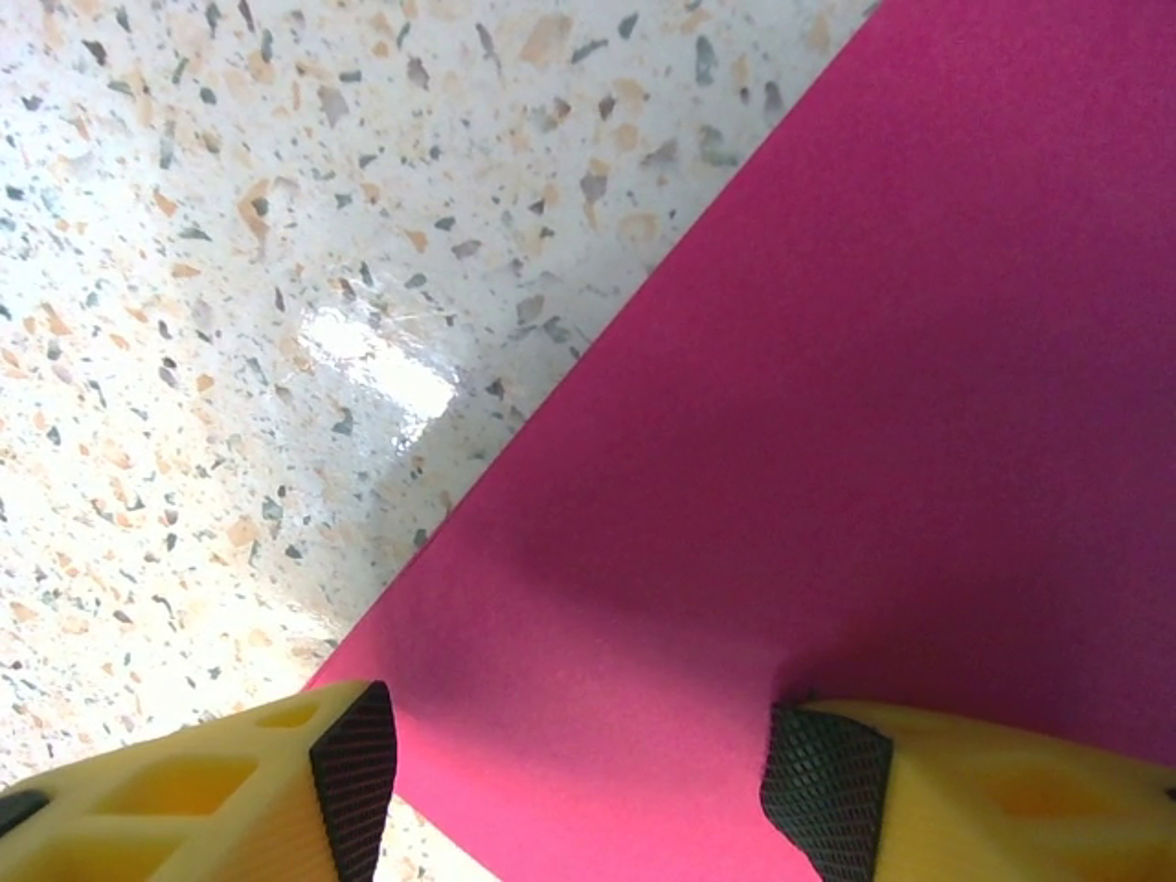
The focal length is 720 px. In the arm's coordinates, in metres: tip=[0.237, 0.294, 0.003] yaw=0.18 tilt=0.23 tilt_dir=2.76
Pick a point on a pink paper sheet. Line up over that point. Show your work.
Pink paper sheet: pixel (859, 460)
Spot straight below the gripper: (602, 712)
Gap right in the picture ≈ 0.028 m
Gap up in the picture ≈ 0.038 m
Picture right, in the arm's axes = (cos(yaw), sin(yaw)) = (cos(0.18), sin(0.18)) = (0.984, 0.179)
Picture up, in the arm's axes = (-sin(yaw), cos(yaw)) = (-0.179, 0.984)
Move = gap right · picture right + gap up · picture up = 0.028 · (0.984, 0.179) + 0.038 · (-0.179, 0.984) = (0.021, 0.042) m
Target = tip + move = (0.237, 0.294) + (0.021, 0.042) = (0.258, 0.336) m
Distance to move = √(0.021² + 0.042²) = 0.047 m
Already lined up (within 0.02 m)? 0.047 ≥ 0.02, so no
